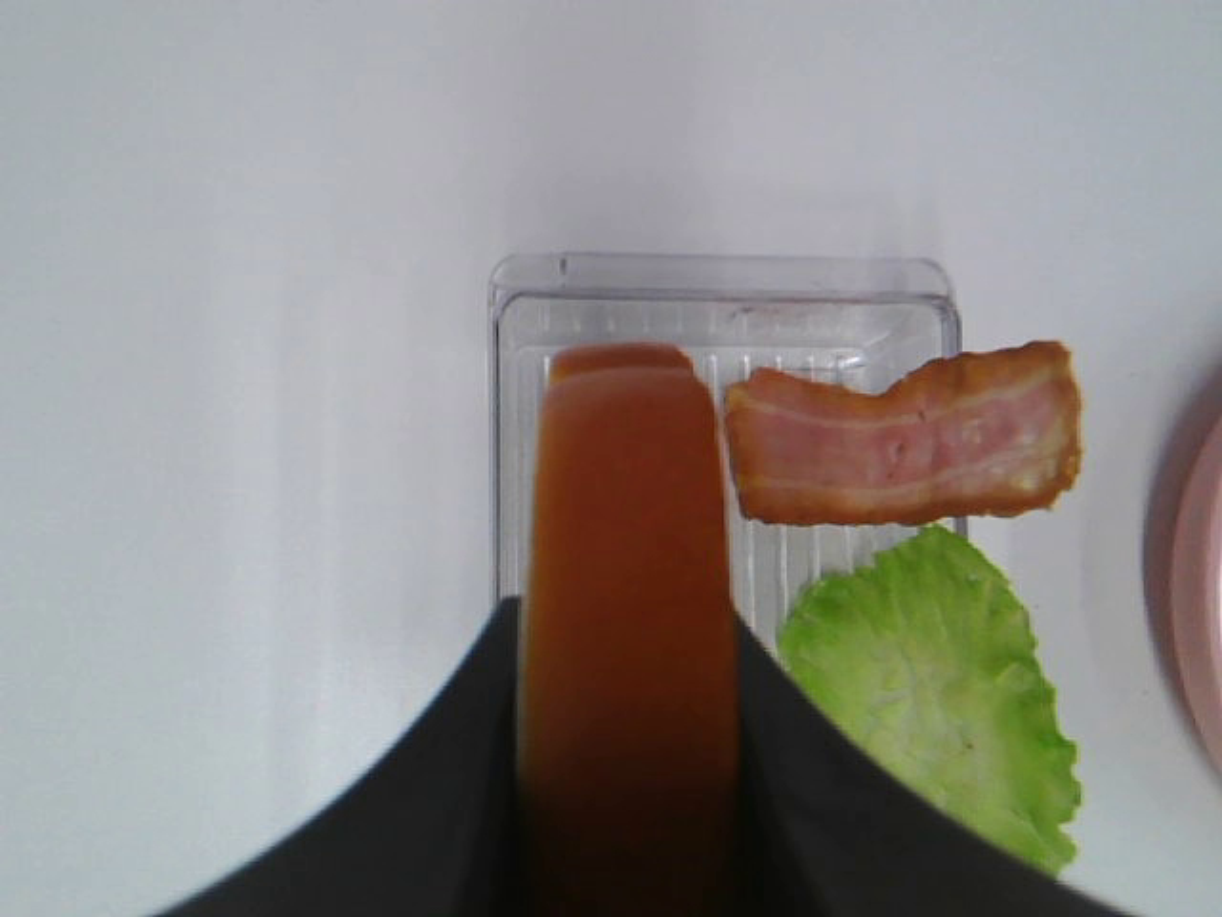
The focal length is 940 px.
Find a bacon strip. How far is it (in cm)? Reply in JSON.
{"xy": [974, 434], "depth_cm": 25.6}
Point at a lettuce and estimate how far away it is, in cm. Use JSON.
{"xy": [909, 648], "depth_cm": 28.7}
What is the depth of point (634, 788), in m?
0.077
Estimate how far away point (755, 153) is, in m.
0.322
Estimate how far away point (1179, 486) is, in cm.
32.9
